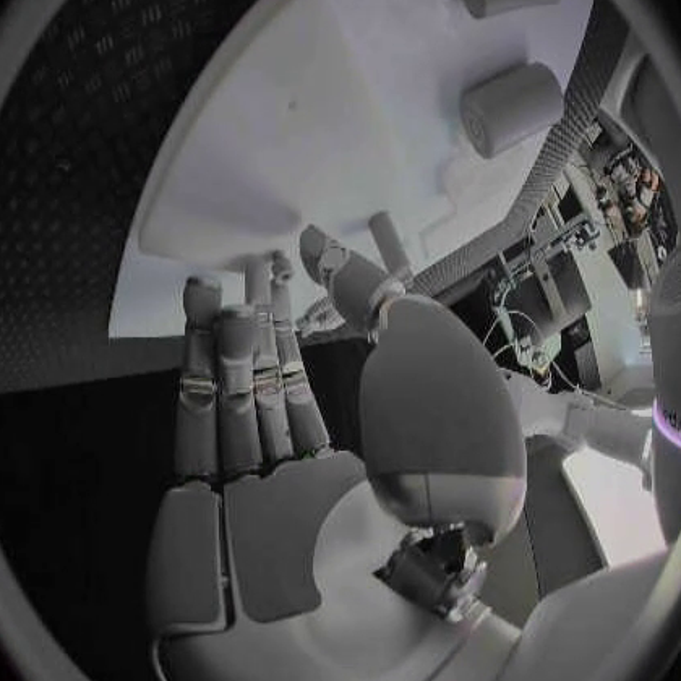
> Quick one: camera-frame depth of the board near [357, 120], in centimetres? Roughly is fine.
8 cm
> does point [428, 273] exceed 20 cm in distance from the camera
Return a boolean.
true
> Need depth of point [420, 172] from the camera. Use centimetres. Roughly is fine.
13 cm
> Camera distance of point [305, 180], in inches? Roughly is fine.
4 in
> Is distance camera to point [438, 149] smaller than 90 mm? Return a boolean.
false
